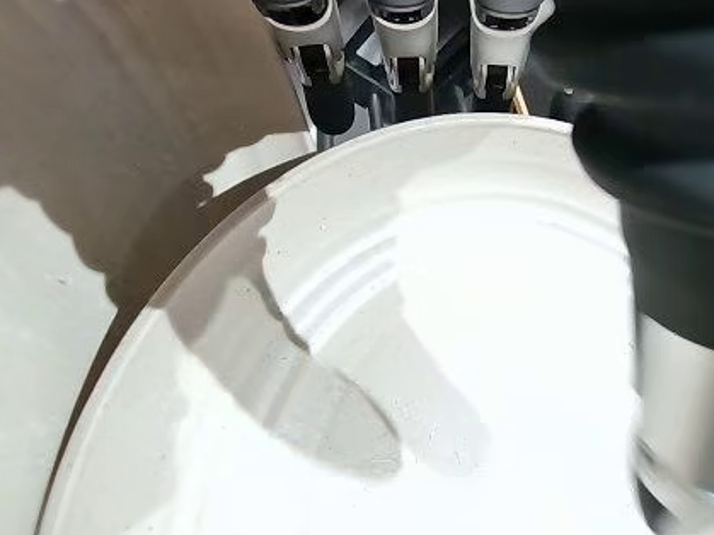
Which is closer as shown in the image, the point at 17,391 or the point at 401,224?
the point at 17,391

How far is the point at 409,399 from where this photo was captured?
0.528 feet

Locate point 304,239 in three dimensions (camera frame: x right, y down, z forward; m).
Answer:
(-0.013, -0.007, 0.143)

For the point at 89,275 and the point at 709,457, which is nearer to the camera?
the point at 709,457

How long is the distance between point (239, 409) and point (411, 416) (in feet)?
0.163

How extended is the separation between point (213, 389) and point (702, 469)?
0.109m

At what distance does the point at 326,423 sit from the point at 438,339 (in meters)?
0.040

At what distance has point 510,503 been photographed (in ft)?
0.515

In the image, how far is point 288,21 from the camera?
122mm

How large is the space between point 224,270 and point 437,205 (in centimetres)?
6.1

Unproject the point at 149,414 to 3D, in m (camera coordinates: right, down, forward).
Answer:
(-0.046, 0.033, 0.129)

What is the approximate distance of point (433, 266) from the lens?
159 millimetres

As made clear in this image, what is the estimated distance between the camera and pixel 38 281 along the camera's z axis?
11.9 centimetres

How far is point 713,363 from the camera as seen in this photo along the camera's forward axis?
0.193 ft

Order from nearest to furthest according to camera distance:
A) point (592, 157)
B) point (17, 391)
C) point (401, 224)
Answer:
point (592, 157) < point (17, 391) < point (401, 224)

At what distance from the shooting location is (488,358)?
0.159 m

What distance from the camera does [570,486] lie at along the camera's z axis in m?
0.157

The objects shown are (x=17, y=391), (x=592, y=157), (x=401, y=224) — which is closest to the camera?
(x=592, y=157)

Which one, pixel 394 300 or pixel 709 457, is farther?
pixel 394 300

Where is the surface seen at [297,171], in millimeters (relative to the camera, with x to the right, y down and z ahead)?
(-14, -23, 132)

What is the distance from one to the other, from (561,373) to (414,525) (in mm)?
62

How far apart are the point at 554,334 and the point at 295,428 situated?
81 millimetres

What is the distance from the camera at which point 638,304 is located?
6.6 centimetres
